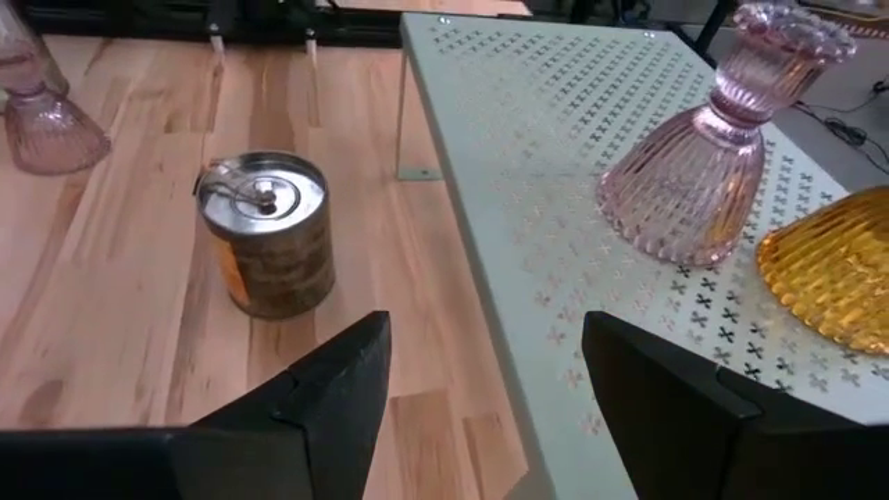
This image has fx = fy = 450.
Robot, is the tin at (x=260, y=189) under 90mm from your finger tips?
no
